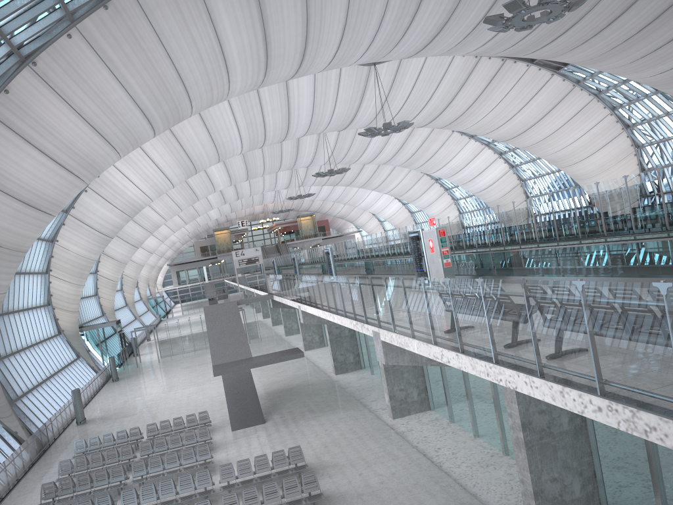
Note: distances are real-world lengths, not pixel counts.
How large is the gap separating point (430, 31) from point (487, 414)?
67.7 ft

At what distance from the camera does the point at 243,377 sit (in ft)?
92.8

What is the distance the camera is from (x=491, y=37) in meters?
32.5

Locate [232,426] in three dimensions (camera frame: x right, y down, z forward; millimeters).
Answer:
(-4400, 7342, 24616)

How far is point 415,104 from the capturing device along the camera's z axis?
47.3m

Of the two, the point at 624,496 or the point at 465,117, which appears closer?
the point at 624,496

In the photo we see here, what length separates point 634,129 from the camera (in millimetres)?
48615

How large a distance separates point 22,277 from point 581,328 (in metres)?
36.8

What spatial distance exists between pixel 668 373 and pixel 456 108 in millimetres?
46631

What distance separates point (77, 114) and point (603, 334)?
23.3 m

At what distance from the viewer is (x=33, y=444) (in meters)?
25.6

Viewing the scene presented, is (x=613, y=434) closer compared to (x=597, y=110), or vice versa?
(x=613, y=434)

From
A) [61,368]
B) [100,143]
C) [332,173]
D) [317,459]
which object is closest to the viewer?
[317,459]

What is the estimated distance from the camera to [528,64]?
4443 centimetres

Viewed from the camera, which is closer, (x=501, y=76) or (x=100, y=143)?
(x=100, y=143)

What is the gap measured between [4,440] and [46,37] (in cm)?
1706

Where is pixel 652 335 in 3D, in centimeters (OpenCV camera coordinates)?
(242, 63, 446)

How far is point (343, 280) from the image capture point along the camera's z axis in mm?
14116

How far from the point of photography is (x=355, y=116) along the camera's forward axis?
47517 millimetres

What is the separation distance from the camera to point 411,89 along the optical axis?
45.3 m

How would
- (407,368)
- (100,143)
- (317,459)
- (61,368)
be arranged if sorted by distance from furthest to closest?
(61,368) > (100,143) > (407,368) > (317,459)

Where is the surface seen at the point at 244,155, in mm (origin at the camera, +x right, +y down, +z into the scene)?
(-9501, -9974, 59969)

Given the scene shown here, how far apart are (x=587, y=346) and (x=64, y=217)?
3992 cm
